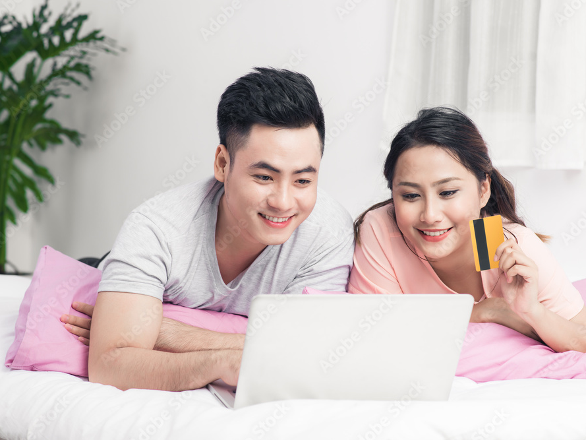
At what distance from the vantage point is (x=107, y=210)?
319 centimetres

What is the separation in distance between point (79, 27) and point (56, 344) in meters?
2.21

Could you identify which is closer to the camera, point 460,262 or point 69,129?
point 460,262

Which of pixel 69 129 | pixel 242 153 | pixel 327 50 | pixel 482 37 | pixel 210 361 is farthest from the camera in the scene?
pixel 69 129

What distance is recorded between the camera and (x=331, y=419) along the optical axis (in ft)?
2.59

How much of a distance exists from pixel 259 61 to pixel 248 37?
0.43 ft

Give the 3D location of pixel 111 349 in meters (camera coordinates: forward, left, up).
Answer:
(1.05, 0.33, -0.24)

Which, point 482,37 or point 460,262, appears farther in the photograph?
point 482,37

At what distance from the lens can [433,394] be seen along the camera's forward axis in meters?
0.87

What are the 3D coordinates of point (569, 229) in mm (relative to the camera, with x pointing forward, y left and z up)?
(1764, -870, -31)

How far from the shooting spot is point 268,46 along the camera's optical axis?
242cm

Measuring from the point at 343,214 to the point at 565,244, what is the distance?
0.83 m

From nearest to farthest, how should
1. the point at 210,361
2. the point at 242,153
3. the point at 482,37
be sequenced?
1. the point at 210,361
2. the point at 242,153
3. the point at 482,37

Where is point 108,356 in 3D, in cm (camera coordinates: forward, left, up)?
(105, 34, -25)

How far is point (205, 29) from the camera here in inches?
104

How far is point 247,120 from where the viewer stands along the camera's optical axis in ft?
3.79

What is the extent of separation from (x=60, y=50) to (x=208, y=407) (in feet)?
8.22

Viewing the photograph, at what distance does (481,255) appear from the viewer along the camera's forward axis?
112cm

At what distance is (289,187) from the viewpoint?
3.73 feet

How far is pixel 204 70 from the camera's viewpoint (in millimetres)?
2664

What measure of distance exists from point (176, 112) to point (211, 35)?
417 millimetres

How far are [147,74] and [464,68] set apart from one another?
1.68 m

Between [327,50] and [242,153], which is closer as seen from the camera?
[242,153]
